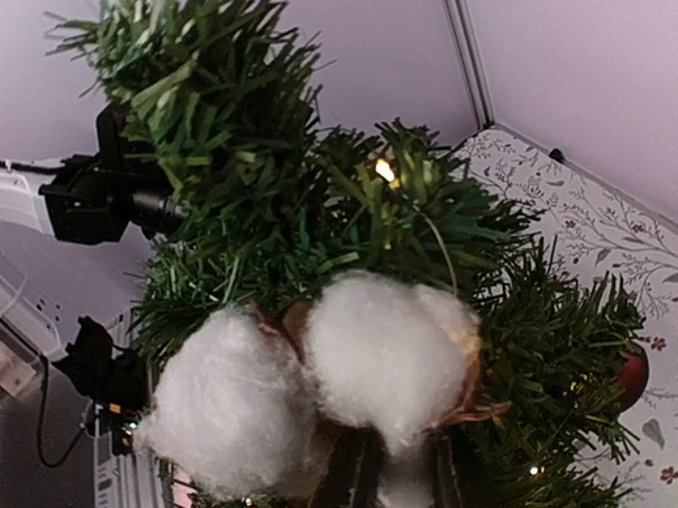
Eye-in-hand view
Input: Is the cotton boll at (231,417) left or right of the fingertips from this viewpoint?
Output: left
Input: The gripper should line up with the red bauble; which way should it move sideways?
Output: right
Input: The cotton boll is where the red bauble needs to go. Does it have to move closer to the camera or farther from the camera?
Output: closer
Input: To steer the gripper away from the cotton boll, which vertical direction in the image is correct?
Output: down
